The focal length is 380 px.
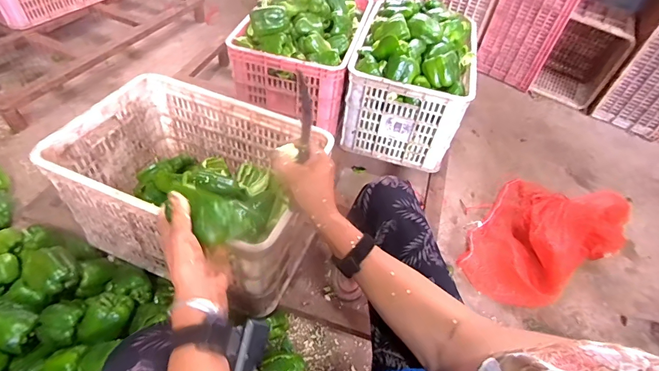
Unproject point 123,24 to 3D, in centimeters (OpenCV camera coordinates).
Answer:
(-89.7, -69.9, 165.2)

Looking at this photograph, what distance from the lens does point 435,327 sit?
1.512 ft

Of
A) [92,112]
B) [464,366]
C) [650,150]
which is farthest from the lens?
[650,150]

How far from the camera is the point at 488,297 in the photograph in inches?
40.15

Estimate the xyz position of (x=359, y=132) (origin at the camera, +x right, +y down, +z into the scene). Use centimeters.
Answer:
(8.9, -15.8, 113.4)

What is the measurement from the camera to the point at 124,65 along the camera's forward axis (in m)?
1.643

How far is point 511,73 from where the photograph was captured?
144.1 cm

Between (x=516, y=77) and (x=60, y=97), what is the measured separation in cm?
172.2

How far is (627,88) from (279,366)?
4.289 ft

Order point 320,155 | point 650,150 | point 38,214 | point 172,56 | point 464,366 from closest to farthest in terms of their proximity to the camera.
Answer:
point 464,366
point 320,155
point 38,214
point 650,150
point 172,56

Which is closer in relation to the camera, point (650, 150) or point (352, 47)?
point (352, 47)

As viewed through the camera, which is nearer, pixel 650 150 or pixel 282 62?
pixel 282 62

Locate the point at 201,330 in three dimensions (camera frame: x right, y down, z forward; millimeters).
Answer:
(-134, 152, 398)

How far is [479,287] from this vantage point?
1.040 meters

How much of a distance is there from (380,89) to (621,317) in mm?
828

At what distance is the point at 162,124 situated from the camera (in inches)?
40.19

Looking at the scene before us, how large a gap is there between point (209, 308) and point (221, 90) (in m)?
1.030

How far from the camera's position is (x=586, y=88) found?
135.2cm

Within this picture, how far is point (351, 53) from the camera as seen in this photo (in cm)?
104.9

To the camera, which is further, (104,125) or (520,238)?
(520,238)

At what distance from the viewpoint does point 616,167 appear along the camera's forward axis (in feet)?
4.017

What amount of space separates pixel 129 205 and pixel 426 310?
531 mm

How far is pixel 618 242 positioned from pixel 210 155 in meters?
1.162
